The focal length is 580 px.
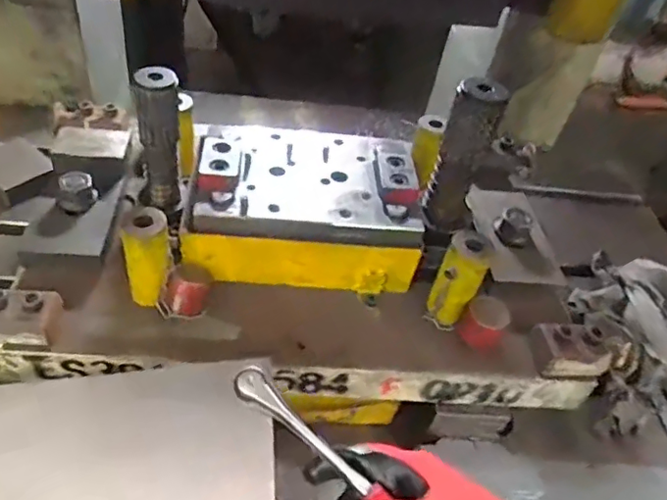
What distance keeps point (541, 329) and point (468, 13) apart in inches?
12.02

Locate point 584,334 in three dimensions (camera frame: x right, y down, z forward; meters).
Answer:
(0.237, 0.081, 0.568)

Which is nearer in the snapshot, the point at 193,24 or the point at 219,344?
the point at 219,344

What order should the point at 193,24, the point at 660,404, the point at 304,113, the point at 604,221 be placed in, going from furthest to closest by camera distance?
the point at 193,24 > the point at 304,113 > the point at 604,221 > the point at 660,404

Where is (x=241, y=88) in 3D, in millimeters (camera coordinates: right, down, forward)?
(-376, -659, 2343)

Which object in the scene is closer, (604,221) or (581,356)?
(581,356)

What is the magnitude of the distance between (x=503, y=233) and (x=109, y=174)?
1.500 feet

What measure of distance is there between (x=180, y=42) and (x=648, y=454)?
215.9cm

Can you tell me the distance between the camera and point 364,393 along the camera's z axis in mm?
564

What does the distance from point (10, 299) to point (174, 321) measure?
14.6 centimetres

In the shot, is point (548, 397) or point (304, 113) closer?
point (548, 397)

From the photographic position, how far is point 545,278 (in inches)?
25.47

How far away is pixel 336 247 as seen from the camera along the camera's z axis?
0.569m

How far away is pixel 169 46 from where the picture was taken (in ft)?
7.436

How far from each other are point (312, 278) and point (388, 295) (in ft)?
0.270

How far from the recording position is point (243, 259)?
0.576m

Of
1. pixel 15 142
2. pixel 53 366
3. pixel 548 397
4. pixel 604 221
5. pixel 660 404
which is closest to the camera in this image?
pixel 53 366

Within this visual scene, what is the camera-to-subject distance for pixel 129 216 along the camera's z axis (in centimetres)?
50.7

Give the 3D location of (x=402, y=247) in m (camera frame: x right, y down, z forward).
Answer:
(0.068, -0.002, 0.581)

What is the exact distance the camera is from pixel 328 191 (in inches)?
23.37

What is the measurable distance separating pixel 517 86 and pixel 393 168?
511mm

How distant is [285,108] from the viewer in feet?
5.184

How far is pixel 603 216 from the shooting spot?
106.0cm
